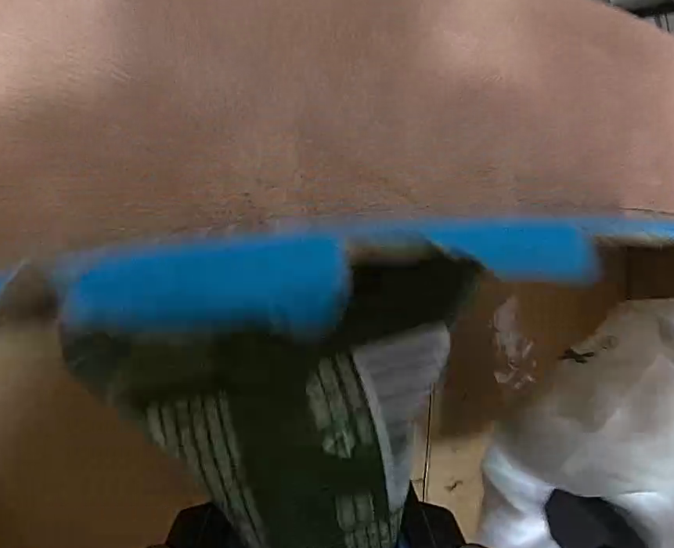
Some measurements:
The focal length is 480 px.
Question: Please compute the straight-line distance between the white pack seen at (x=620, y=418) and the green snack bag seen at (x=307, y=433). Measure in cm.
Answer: 7.6

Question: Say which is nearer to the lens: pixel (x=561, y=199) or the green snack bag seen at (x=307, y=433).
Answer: green snack bag seen at (x=307, y=433)

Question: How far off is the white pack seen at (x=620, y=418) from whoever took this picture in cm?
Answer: 9.7

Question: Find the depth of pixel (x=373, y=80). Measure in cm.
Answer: 16.9

